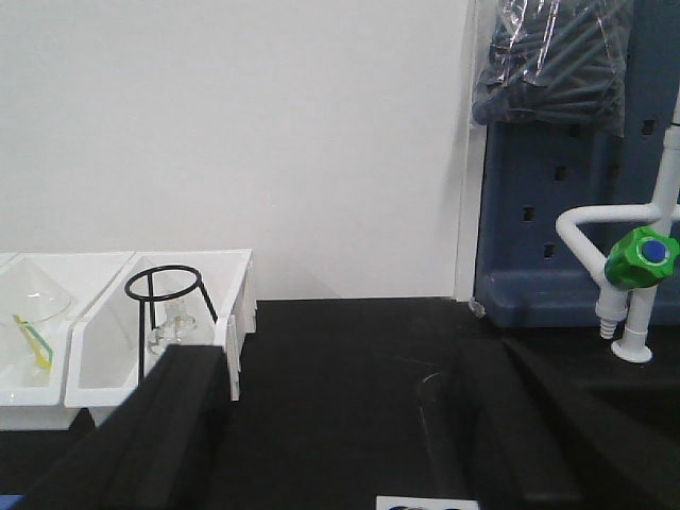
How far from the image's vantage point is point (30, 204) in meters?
0.741

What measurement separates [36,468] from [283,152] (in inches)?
17.55

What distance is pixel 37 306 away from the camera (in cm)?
68.9

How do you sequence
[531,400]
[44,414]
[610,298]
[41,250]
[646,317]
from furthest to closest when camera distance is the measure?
1. [41,250]
2. [646,317]
3. [44,414]
4. [610,298]
5. [531,400]

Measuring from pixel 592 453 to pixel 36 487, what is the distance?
0.077 meters

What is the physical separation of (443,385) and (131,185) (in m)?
0.488

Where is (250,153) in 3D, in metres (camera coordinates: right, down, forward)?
(-0.117, -0.119, 0.709)

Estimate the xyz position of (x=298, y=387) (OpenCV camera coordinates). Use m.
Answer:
(-0.045, 0.167, 0.606)

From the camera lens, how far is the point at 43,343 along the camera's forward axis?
592 millimetres

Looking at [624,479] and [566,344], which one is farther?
[566,344]

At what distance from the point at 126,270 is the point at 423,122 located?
1.379 feet

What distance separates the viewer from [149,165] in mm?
717

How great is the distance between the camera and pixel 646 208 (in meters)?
0.566

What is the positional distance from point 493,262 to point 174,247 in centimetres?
45.3

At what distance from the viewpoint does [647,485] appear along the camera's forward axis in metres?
0.066

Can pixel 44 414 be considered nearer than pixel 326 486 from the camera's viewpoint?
No

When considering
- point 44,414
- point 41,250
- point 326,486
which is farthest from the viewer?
point 41,250

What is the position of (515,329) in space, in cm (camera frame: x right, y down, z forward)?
(23.4, 11.5, 69.2)

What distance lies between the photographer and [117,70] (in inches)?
26.38

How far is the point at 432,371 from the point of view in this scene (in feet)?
2.050

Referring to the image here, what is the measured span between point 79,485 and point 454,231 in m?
0.708

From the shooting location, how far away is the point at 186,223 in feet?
2.458

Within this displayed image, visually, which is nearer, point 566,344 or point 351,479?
point 351,479
